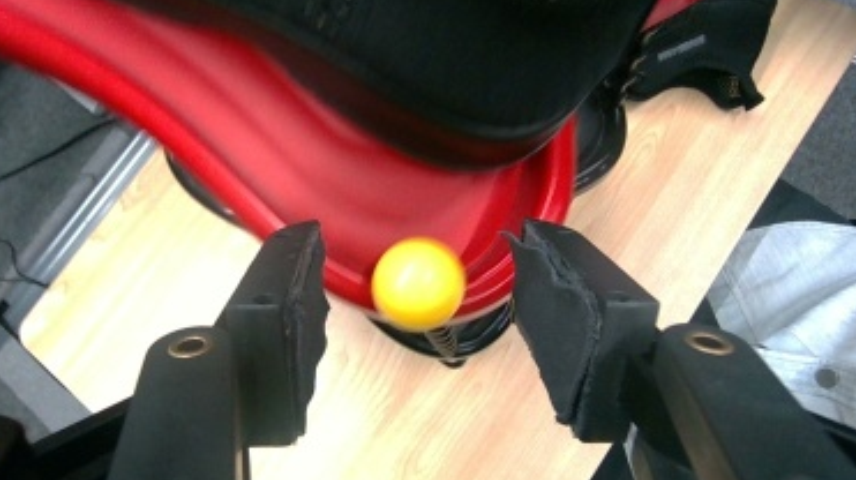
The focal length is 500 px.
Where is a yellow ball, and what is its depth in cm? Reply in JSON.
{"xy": [418, 282], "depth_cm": 15.9}
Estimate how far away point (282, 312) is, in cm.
7.7
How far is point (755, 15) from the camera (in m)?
0.44
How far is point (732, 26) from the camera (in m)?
0.45
